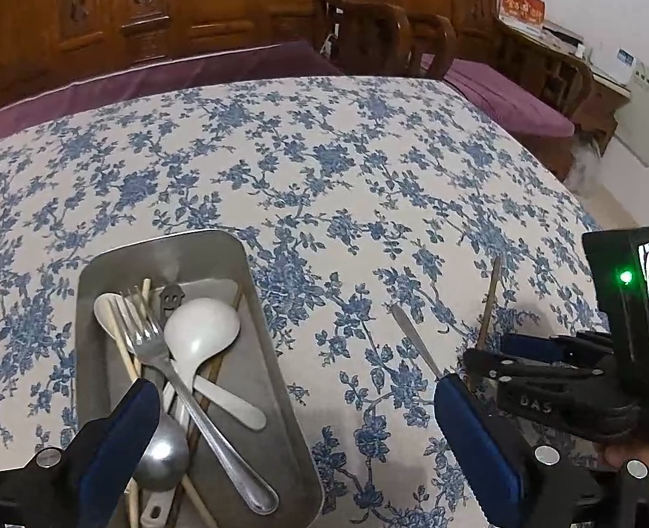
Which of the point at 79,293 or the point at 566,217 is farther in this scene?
the point at 566,217

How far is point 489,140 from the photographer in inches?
21.18

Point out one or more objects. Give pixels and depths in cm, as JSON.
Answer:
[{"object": "metal tray", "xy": [265, 393], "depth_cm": 23.6}, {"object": "fork", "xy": [180, 381], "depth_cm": 21.5}, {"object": "purple cushion", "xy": [108, 95], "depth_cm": 78.2}, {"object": "steel spoon", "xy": [162, 452], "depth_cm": 18.3}, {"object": "white ladle", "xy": [200, 331], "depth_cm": 23.3}]

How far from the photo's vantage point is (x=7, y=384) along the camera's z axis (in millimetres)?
198

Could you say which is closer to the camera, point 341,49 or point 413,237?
point 413,237

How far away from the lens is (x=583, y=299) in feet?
1.085

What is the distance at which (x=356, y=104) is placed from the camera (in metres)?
0.549

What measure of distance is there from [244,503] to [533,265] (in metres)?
0.354

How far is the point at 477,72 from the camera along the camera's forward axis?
1142 millimetres

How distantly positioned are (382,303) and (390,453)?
0.404ft

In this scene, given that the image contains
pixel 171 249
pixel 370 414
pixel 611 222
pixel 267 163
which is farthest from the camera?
pixel 611 222

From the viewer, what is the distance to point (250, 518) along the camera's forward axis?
0.179 m

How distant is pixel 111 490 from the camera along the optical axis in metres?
0.068

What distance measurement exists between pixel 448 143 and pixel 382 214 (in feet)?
0.724

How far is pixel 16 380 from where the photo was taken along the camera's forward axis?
8.02 inches

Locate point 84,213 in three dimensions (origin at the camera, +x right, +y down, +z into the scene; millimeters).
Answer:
(-255, -57, 329)

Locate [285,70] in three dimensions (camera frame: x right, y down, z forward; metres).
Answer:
(-0.101, -0.541, 0.917)

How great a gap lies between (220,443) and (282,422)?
44 mm
